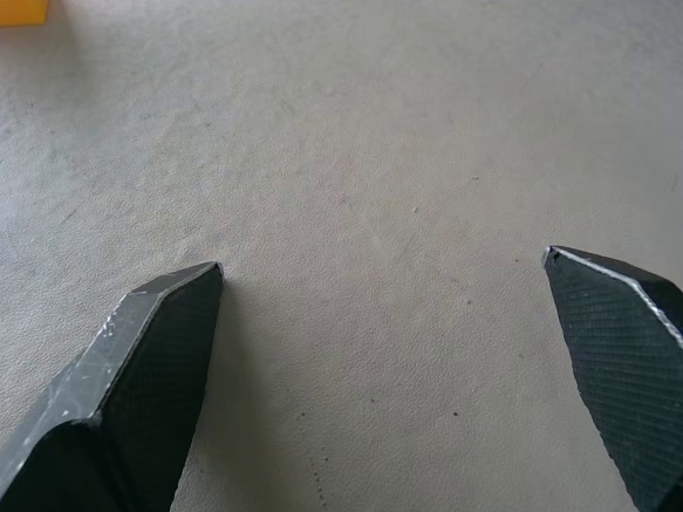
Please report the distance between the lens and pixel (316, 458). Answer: I'd say 8.6 cm.
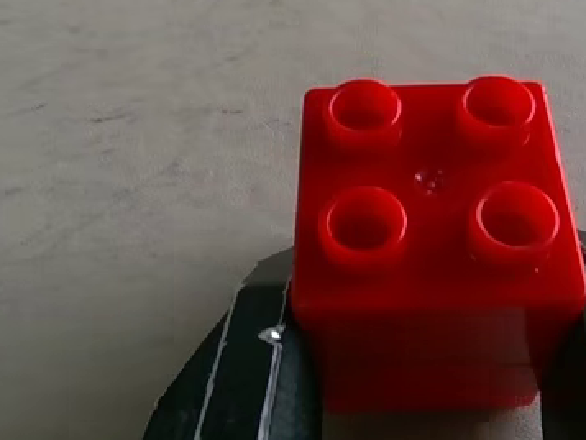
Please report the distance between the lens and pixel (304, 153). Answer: I'd say 8.0 cm.
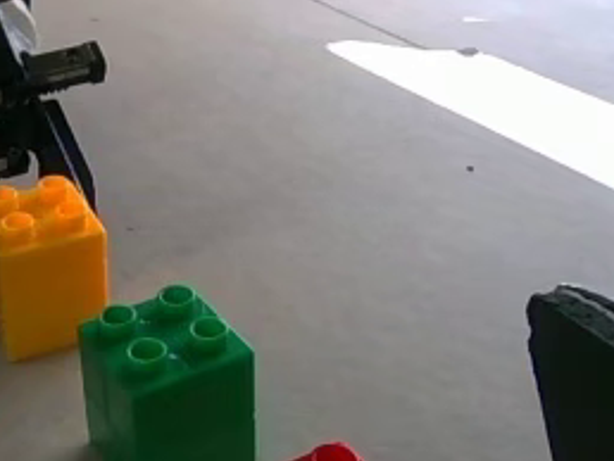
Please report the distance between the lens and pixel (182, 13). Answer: I'd say 52.0 cm.
